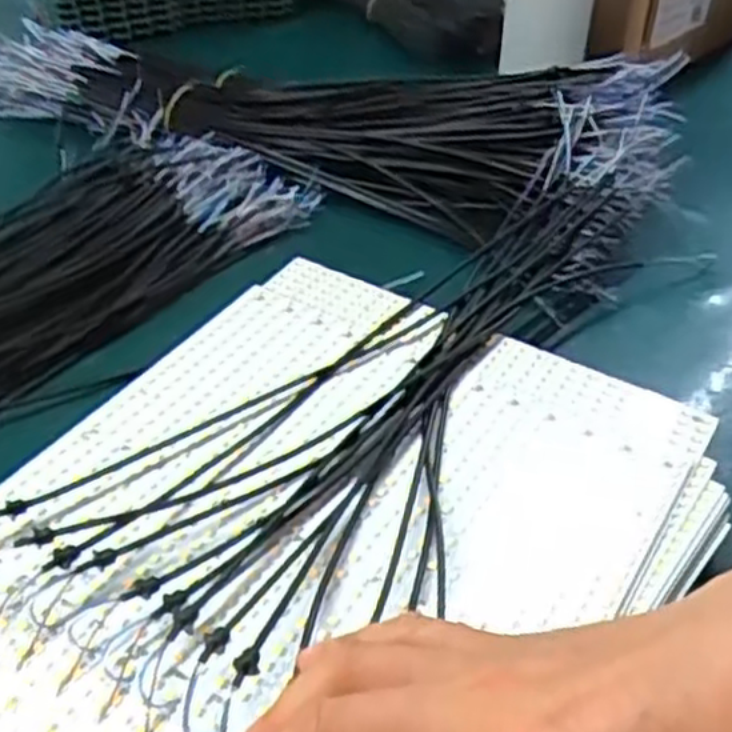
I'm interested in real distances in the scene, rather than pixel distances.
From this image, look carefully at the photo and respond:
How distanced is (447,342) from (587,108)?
0.669 ft

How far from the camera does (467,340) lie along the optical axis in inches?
16.91

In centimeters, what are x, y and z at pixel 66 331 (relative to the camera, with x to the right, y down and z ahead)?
(-15.3, -1.7, 48.1)

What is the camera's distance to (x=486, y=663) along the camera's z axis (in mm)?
256

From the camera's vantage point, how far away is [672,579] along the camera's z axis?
0.36 meters

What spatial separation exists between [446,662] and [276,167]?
421 mm

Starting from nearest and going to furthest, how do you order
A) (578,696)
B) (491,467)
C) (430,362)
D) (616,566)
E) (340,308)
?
(578,696), (616,566), (491,467), (430,362), (340,308)

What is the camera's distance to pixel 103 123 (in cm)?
66.8

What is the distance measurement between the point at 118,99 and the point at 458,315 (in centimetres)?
33.8

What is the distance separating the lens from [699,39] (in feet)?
2.52

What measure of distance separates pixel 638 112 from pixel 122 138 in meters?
0.35

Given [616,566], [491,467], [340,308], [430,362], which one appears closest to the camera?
[616,566]

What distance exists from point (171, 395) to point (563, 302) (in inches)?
9.03

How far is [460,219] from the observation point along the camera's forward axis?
0.58 metres

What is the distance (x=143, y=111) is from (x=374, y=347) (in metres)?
0.30

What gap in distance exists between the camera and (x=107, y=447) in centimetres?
40.0

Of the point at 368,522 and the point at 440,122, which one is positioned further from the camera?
the point at 440,122

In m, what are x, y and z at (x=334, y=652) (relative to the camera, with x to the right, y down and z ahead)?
(-0.009, 0.082, 0.265)

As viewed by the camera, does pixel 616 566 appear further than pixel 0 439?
No

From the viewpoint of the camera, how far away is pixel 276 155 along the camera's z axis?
618 millimetres

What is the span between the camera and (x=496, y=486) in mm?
382

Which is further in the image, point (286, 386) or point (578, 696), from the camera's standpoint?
point (286, 386)

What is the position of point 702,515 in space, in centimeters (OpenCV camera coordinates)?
(13.9, 6.2, 37.7)
